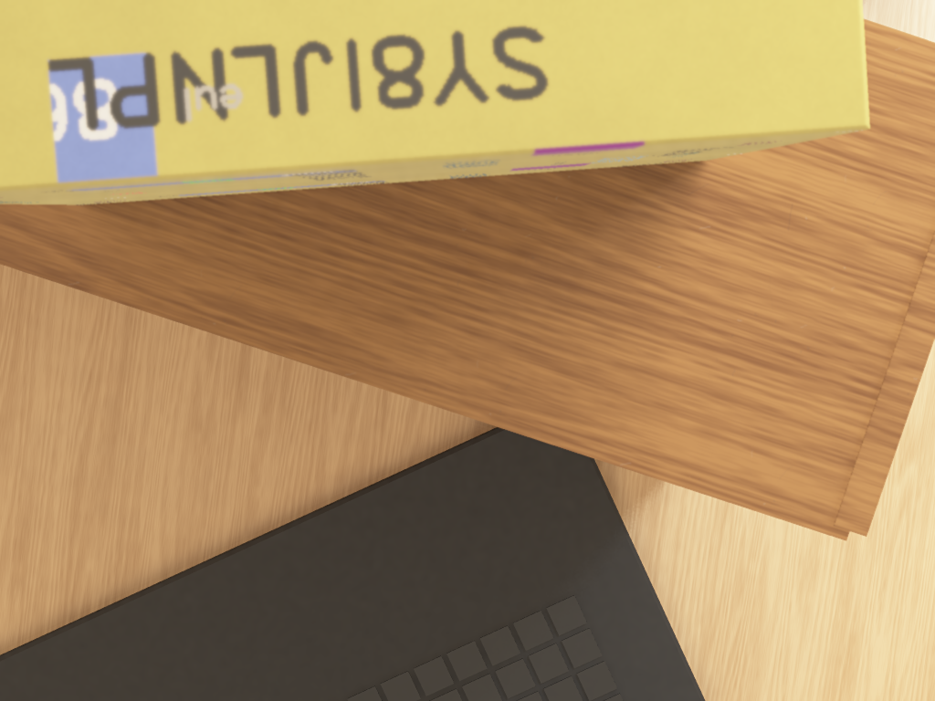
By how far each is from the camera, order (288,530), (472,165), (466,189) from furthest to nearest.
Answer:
(288,530) → (466,189) → (472,165)

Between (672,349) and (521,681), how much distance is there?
433 mm

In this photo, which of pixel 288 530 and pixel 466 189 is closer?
pixel 466 189

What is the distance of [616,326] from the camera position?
0.70 meters

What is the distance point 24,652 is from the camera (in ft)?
3.59

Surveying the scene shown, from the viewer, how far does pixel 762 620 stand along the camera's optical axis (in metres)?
1.11

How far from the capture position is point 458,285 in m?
0.70

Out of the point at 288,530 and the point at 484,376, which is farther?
the point at 288,530

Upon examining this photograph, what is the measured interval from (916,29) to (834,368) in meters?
0.44

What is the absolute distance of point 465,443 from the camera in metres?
1.09

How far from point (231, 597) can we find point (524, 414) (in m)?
0.43

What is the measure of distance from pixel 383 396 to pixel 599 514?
128 millimetres

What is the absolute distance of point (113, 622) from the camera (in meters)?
1.09

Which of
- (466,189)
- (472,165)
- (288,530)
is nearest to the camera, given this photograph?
(472,165)

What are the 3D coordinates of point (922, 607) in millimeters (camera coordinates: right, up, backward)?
(239, -135, -1106)

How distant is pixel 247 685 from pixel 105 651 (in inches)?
2.99

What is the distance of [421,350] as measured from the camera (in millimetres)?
699

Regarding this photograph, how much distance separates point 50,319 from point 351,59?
704mm

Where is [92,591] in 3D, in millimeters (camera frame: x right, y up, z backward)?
(-197, -126, -1103)

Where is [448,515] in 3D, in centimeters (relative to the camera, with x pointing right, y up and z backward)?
(-1.0, -8.5, -109.0)

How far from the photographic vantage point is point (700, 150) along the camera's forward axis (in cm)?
51.4

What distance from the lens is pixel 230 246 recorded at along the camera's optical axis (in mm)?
696

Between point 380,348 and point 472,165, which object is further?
point 380,348
